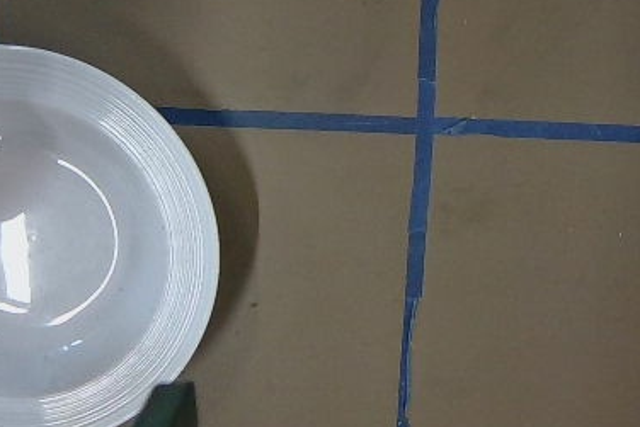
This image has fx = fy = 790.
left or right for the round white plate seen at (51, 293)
Left

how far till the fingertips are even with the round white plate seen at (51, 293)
289 millimeters

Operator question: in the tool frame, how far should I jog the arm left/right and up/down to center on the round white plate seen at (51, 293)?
199 millimeters to the left; 74 millimeters down

